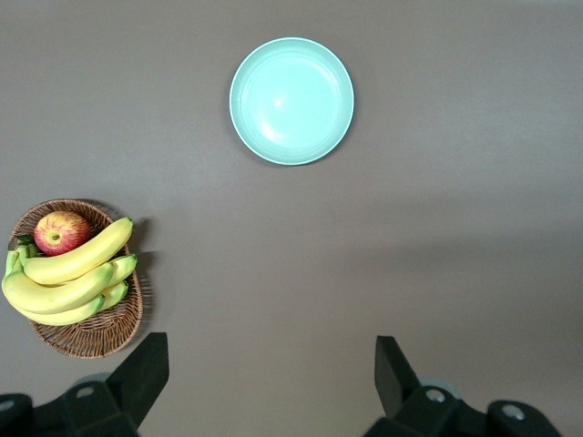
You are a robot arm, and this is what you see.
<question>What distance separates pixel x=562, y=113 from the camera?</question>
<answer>58.6 centimeters</answer>
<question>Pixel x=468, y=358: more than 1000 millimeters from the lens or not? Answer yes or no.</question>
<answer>no</answer>
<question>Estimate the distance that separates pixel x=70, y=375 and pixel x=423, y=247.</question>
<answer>68.1 centimeters</answer>
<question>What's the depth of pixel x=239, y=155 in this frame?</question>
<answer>59.6 centimeters</answer>
